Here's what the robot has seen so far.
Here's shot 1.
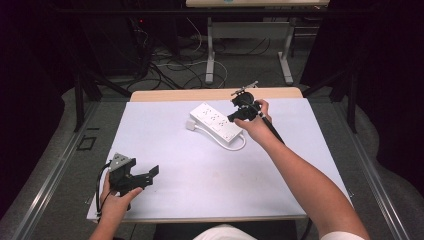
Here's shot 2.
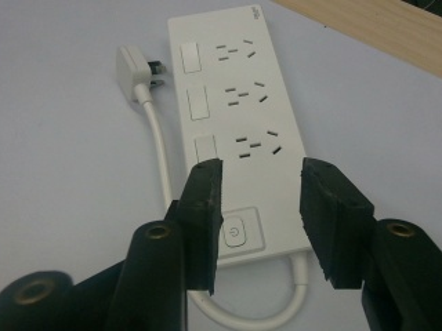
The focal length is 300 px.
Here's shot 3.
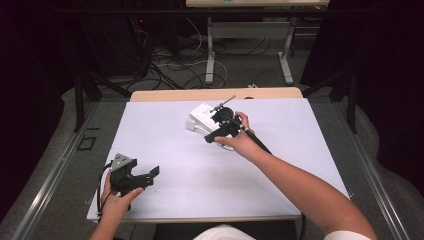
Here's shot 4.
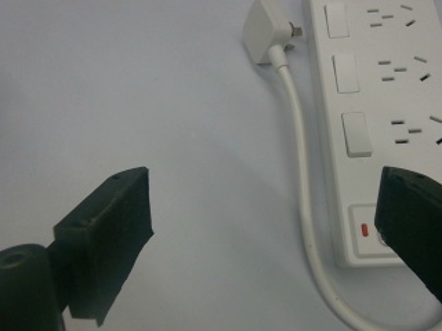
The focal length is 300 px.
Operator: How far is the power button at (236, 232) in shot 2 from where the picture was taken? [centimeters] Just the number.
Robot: 19.1
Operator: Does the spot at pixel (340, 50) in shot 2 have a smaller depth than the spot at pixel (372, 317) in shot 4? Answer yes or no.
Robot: No
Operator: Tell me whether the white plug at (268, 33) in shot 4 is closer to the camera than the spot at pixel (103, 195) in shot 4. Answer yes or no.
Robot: No
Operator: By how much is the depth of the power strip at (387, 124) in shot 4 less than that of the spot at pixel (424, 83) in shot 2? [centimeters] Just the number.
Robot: 6.9
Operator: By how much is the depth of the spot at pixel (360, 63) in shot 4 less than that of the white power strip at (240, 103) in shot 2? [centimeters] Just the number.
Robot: 3.3
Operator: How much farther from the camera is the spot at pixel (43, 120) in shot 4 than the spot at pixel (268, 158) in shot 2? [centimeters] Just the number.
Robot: 3.4
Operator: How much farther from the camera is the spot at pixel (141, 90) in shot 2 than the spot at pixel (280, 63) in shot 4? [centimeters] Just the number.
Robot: 3.6
